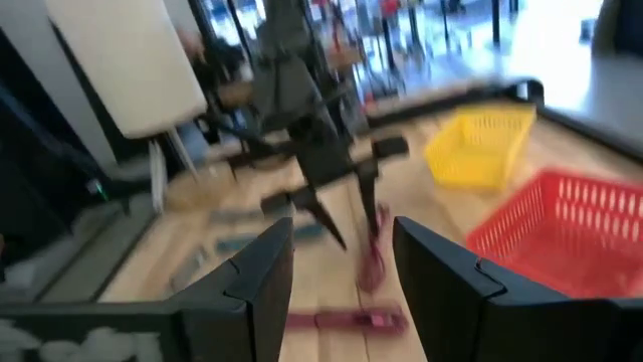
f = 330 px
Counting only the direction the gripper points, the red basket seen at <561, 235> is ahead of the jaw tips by 193 mm.
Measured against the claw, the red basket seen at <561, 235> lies right.
